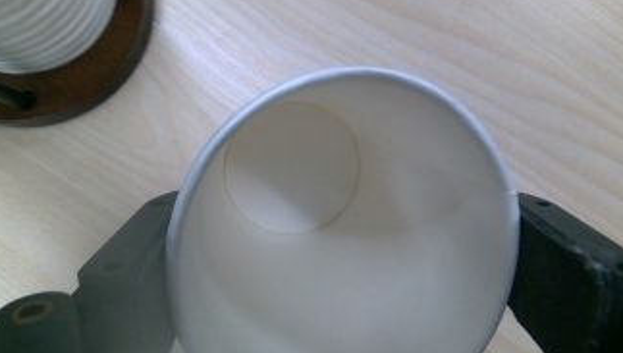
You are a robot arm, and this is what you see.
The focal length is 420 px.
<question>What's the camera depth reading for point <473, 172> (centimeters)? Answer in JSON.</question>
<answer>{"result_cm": 8.7}</answer>
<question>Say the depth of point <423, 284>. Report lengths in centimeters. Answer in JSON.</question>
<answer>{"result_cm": 9.8}</answer>
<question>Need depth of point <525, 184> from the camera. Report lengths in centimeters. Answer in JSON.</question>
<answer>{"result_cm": 19.3}</answer>
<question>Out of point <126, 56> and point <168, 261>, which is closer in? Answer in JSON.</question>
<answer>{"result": "point <168, 261>"}</answer>
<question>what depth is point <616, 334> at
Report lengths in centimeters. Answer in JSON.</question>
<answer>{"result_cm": 6.5}</answer>
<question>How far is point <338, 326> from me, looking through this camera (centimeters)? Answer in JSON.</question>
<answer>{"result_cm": 9.7}</answer>
